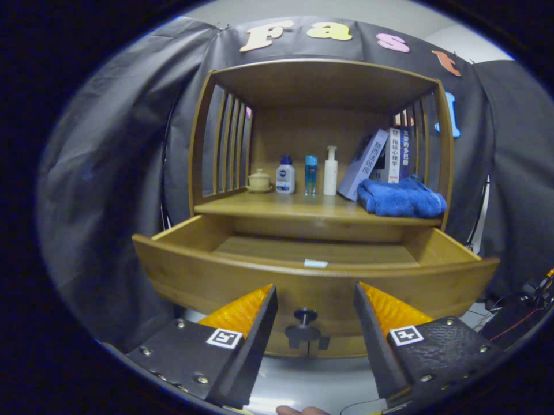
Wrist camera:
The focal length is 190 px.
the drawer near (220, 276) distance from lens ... 7.0 in
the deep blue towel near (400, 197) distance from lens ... 11.4 in
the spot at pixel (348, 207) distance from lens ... 15.5 in
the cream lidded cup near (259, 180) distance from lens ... 23.5 in
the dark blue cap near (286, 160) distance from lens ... 23.0 in
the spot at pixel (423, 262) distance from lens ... 11.1 in
